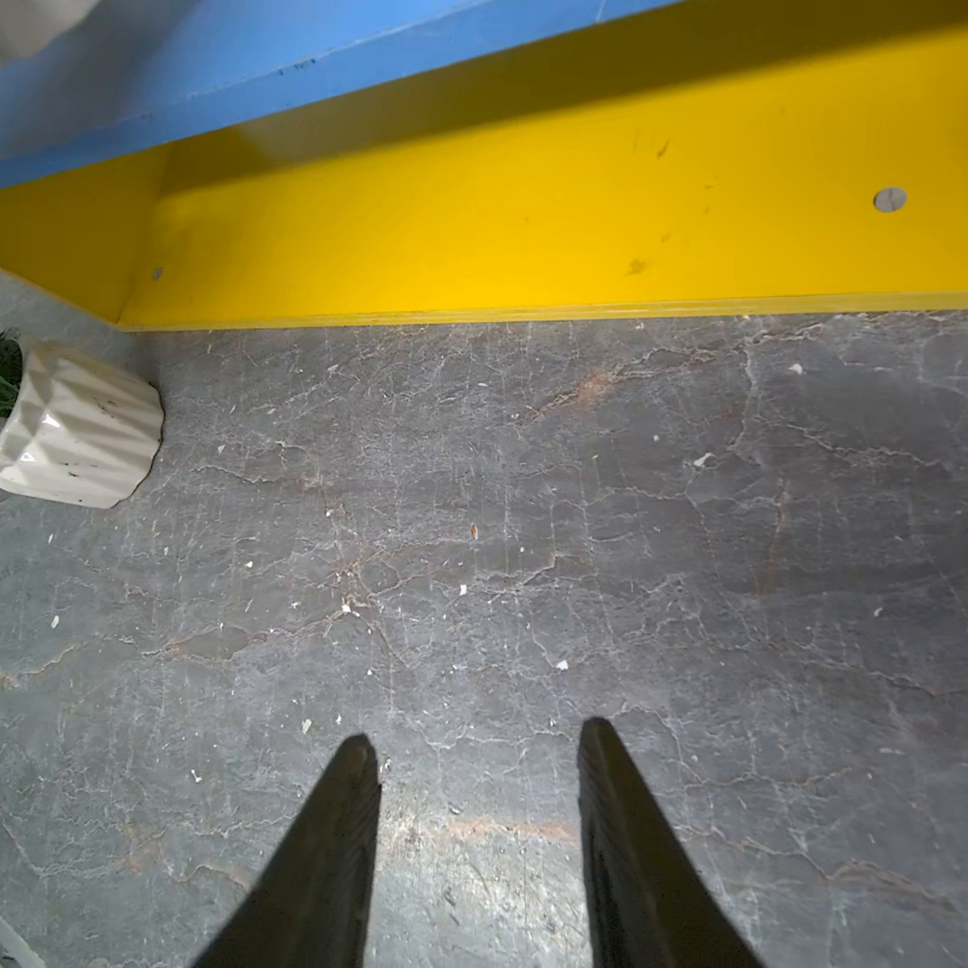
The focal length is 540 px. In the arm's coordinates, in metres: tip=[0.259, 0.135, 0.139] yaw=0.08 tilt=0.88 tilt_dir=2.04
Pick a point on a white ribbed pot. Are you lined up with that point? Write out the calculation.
White ribbed pot: pixel (77, 441)
Where the gripper would land, going straight down: (609, 719)
Error right in the image ≈ -0.288 m
Error up in the image ≈ 0.131 m
Image right, in the arm's axes = (cos(yaw), sin(yaw)) = (cos(0.08), sin(0.08)) = (0.997, 0.080)
Image up, in the arm's axes = (-sin(yaw), cos(yaw)) = (-0.080, 0.997)
Move = error right × image right + error up × image up = -0.288 × (0.997, 0.080) + 0.131 × (-0.080, 0.997) = (-0.298, 0.108) m
New position = tip + move = (0.259, 0.135) + (-0.298, 0.108) = (-0.039, 0.243) m
Distance to move = √((-0.298)² + 0.108²) = 0.317 m
Lined up (within 0.02 m)? 0.317 ≥ 0.02, so no
